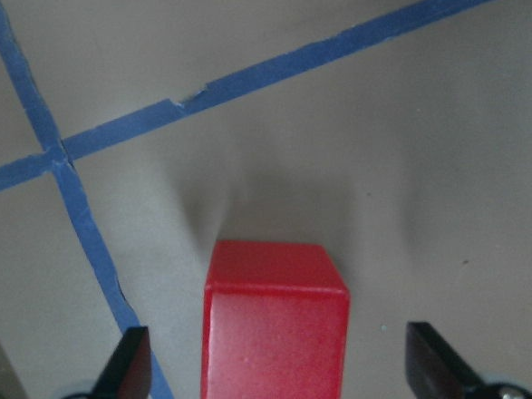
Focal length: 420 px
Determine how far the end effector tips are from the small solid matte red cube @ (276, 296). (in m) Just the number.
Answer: 0.027
